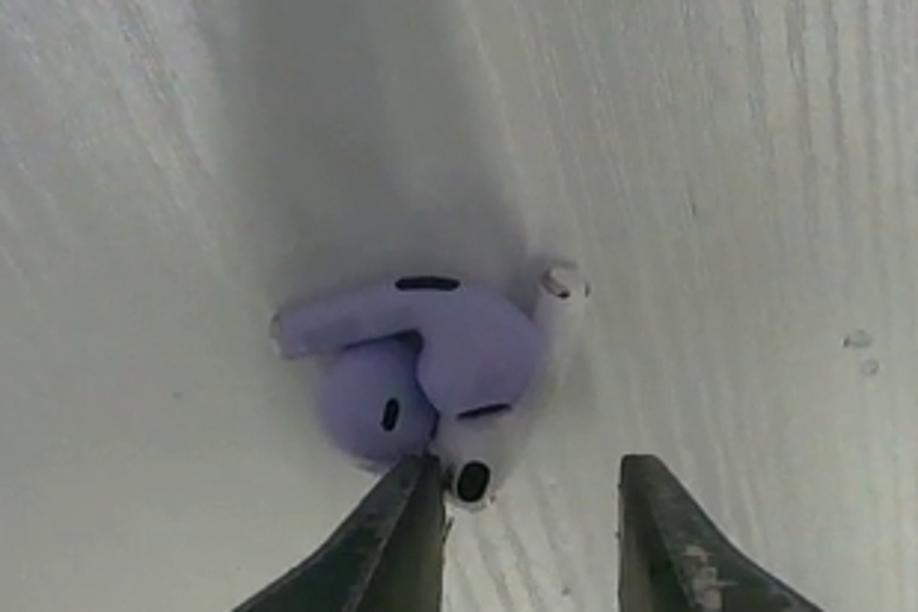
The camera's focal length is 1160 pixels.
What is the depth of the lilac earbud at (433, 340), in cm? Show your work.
Real size ≈ 2.8 cm
Edge pixels: (324, 297), (534, 380)
Size in pixels = √((534 − 324)² + (380 − 297)²) = 226 px
Depth = focal length × real size ÷ size in pixels = 1160 × 2.8 ÷ 226 = 14.4 cm
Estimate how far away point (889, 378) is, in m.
0.162
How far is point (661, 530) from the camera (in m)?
0.113
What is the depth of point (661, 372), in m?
0.157
